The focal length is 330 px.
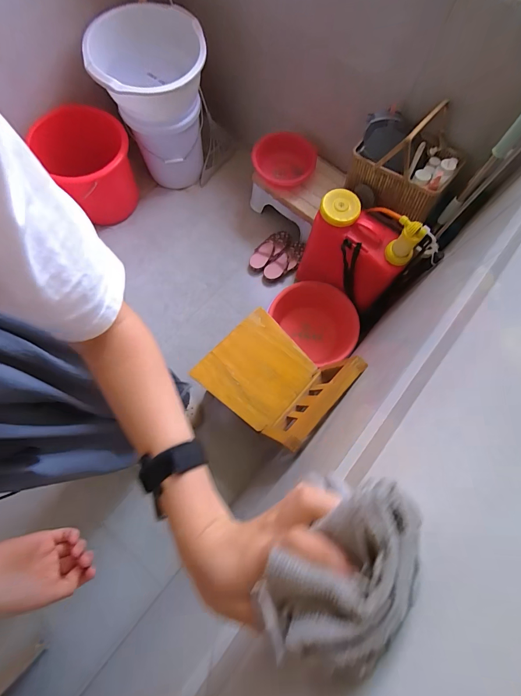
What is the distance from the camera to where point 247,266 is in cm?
143.9

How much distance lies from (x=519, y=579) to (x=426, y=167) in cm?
115.9

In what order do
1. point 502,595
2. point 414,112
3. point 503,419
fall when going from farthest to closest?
point 414,112 → point 503,419 → point 502,595

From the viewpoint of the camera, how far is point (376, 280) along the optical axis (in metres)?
1.100

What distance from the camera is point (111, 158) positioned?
1.163 metres

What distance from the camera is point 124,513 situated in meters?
1.272

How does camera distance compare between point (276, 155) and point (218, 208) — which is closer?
point (276, 155)

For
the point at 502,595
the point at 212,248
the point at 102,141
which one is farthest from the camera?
the point at 212,248

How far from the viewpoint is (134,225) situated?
1.486 meters

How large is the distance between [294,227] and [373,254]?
19.98 inches

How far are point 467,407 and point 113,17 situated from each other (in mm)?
1768

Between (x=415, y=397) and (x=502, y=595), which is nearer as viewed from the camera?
(x=502, y=595)

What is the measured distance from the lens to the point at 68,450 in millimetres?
696

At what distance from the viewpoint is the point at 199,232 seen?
1519 mm

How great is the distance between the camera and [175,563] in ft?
3.784

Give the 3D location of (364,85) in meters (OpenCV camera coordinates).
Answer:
(0.437, -1.106, 1.335)

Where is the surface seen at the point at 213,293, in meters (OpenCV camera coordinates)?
(-0.201, -0.241, 1.415)

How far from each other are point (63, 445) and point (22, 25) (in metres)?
1.505

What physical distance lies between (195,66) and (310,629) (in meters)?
1.440

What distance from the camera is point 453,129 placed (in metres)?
1.014

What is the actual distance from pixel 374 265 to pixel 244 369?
540 mm

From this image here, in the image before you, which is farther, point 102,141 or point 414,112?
point 102,141

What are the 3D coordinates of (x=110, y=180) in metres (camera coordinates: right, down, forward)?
(-0.577, -0.651, 1.254)
